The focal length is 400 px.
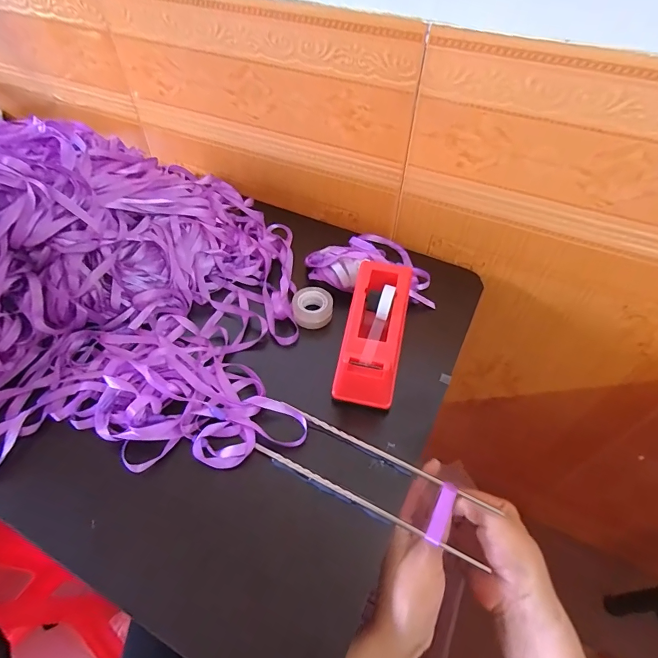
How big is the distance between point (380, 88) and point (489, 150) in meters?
0.14

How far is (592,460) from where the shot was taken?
2.528 ft

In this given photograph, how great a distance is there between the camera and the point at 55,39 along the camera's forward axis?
2.523 ft

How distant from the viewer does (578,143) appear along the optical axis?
0.41 meters

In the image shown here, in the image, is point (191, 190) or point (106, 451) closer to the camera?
point (106, 451)

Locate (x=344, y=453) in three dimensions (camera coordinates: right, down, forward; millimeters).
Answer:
(15, 118, 381)

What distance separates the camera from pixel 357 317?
412 mm

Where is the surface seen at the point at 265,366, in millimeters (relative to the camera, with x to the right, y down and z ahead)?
(-74, 44, 468)

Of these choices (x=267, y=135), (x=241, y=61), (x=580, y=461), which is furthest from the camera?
(x=580, y=461)

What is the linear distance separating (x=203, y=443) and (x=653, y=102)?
520mm

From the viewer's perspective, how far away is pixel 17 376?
43.0 centimetres

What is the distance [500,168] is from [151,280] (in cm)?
43.6

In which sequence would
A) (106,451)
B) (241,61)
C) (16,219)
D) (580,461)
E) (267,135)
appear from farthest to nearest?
1. (580,461)
2. (267,135)
3. (241,61)
4. (106,451)
5. (16,219)

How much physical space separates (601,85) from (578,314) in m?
0.29

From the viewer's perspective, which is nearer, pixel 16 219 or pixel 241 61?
pixel 16 219

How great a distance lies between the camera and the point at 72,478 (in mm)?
411

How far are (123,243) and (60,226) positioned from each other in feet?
0.20

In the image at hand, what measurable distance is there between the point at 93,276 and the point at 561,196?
0.53 metres

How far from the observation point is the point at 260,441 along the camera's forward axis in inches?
14.99

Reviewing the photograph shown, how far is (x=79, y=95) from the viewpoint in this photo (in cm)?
90.4

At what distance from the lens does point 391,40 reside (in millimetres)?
423

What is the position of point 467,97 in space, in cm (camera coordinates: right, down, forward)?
(14.9, -24.8, 42.9)

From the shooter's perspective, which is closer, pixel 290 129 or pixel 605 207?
pixel 605 207
